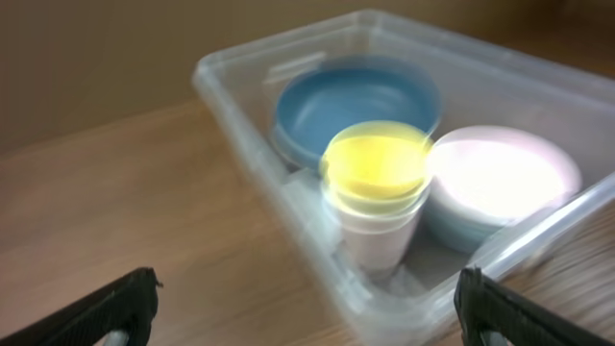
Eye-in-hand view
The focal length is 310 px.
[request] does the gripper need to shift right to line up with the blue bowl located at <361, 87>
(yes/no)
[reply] Yes
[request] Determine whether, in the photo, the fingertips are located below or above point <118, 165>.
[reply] Below
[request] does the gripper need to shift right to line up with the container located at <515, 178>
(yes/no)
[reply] Yes
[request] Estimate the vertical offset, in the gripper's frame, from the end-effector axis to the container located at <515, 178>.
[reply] 0.051 m down
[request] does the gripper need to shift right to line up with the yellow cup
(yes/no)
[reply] Yes
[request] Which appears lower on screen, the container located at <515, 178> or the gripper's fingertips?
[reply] The gripper's fingertips
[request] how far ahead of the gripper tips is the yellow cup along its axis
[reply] About 0.153 m
